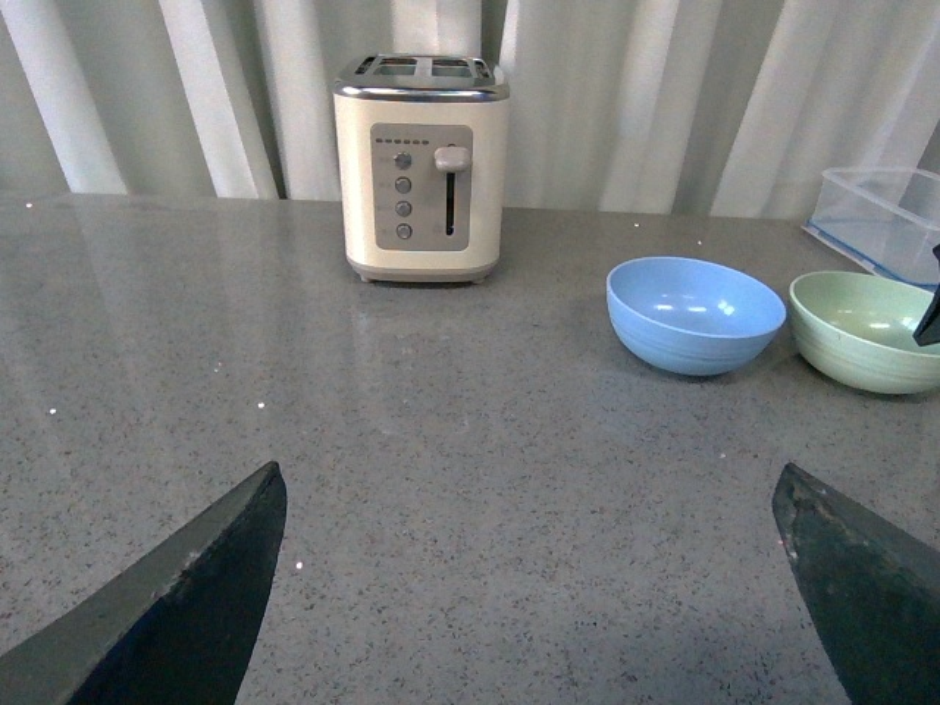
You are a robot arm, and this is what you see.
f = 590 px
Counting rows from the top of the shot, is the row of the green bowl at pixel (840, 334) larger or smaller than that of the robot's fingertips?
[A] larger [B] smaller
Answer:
B
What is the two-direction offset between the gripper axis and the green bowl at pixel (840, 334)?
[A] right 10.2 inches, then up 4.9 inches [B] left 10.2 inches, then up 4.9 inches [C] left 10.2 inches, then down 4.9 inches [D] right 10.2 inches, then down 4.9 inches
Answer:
D
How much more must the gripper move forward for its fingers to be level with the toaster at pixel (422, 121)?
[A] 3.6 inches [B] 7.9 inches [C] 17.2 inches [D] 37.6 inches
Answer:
C
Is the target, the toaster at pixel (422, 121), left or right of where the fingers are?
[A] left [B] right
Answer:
A
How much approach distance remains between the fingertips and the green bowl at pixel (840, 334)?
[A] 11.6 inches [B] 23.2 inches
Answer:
A
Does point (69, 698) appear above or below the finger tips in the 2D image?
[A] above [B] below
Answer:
B
